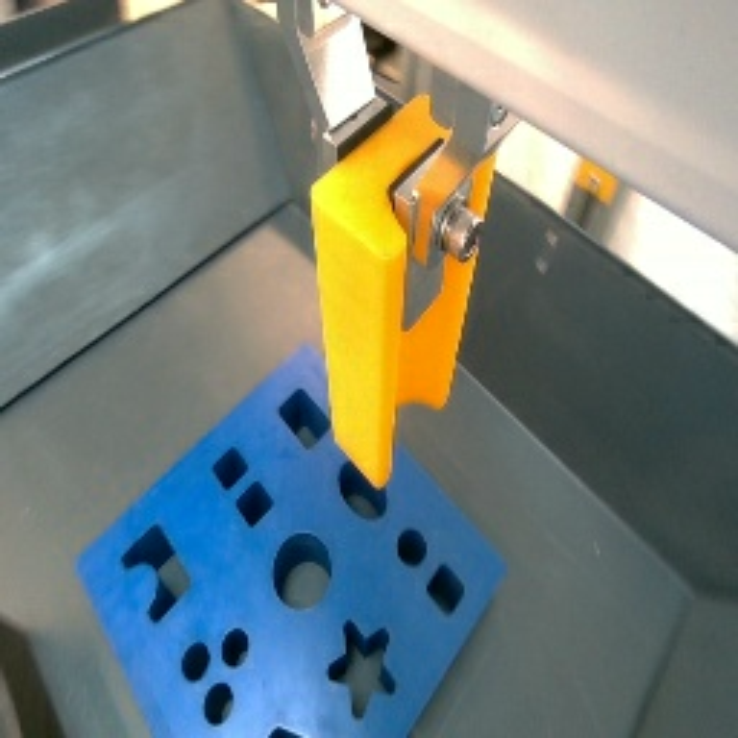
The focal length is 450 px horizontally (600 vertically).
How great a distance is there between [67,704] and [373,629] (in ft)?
0.766

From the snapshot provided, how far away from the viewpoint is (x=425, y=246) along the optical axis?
0.113m

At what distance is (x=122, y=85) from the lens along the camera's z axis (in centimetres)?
45.9

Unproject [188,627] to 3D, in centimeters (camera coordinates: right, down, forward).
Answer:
(-12.0, 13.5, 31.1)

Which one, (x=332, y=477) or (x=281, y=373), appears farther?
(x=281, y=373)

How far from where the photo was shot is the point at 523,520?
1.325 feet

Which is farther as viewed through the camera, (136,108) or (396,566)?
(136,108)

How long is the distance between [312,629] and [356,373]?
0.213 m

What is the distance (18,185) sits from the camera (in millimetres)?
423

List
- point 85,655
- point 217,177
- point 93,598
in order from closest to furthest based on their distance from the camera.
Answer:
point 93,598
point 85,655
point 217,177

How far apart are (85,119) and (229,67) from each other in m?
0.163

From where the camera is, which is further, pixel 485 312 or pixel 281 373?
pixel 485 312

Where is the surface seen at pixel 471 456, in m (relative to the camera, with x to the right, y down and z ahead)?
(0.106, 0.064, 0.433)

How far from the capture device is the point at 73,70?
1.415ft

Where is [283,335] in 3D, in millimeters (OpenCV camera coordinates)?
(-85, -27, 496)

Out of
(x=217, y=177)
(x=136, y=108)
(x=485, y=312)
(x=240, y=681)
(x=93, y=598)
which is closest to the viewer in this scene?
(x=240, y=681)

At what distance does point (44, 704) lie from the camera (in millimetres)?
323

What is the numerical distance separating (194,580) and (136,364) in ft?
0.732

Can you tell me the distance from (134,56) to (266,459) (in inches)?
13.75

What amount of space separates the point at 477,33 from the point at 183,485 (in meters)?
0.346

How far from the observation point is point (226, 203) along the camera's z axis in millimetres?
548

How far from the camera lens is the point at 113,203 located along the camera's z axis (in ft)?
1.553

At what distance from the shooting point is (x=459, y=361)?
483 mm
